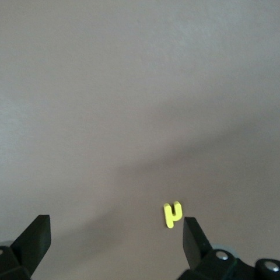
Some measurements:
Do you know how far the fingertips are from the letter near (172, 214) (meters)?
Around 0.172 meters, I'd say.
